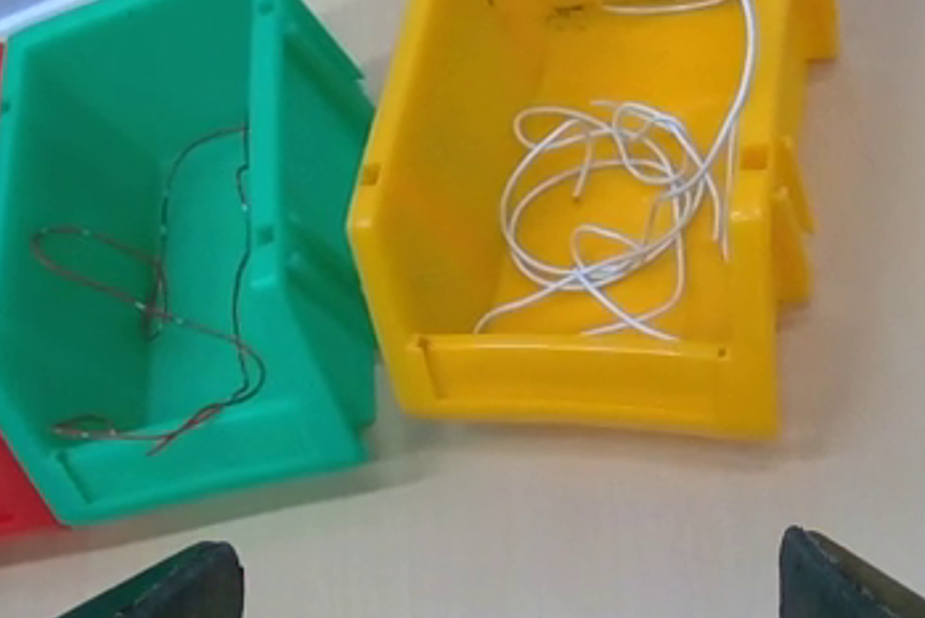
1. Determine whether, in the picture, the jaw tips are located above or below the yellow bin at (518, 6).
below
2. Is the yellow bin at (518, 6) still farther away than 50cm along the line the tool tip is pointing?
nope
